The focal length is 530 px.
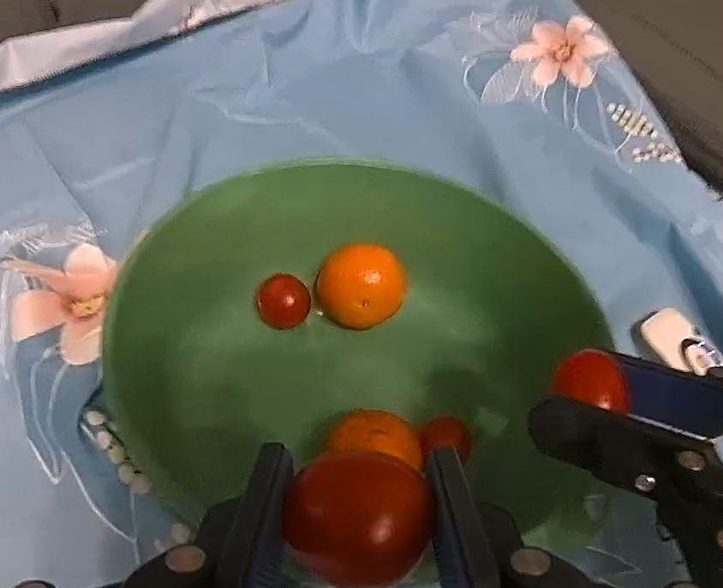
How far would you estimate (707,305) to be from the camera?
13.70 inches

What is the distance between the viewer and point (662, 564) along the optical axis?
199 mm

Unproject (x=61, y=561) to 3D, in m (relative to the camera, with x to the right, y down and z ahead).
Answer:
(-0.132, 0.114, 0.180)

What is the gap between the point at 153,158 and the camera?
357 millimetres

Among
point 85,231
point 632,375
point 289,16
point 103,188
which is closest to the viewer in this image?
point 632,375

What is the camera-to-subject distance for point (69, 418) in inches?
7.67

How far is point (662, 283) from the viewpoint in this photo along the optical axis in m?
0.374

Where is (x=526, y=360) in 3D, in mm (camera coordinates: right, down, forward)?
(85, 33, 260)

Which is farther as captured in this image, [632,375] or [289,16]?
[289,16]

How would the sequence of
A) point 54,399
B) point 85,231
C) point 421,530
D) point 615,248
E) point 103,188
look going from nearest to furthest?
point 421,530 → point 54,399 → point 85,231 → point 103,188 → point 615,248

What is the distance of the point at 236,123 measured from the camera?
40.1cm

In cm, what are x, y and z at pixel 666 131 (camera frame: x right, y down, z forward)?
(32.0, -17.7, 47.2)

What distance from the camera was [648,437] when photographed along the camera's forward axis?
0.112 meters

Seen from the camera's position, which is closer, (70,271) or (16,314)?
(16,314)

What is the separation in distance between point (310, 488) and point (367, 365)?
17.6 cm

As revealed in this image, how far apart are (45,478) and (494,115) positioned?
1.655 feet

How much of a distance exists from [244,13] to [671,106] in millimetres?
505

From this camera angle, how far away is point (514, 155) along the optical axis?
18.39 inches

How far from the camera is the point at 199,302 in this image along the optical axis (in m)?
0.246

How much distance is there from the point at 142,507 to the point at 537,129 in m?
0.495

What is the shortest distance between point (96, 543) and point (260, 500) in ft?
0.507

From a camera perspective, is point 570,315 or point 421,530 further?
point 570,315

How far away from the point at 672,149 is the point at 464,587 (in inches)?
21.06
